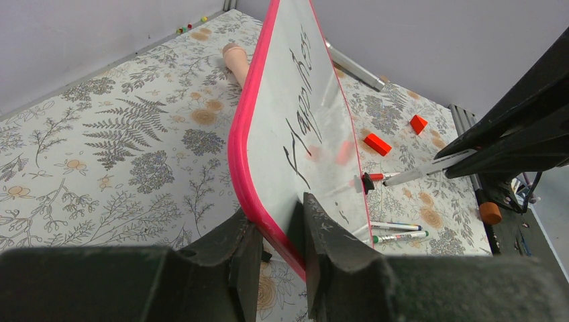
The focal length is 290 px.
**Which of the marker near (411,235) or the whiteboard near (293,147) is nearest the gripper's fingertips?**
The whiteboard

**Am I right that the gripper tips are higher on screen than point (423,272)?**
Yes

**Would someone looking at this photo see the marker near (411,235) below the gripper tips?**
Yes

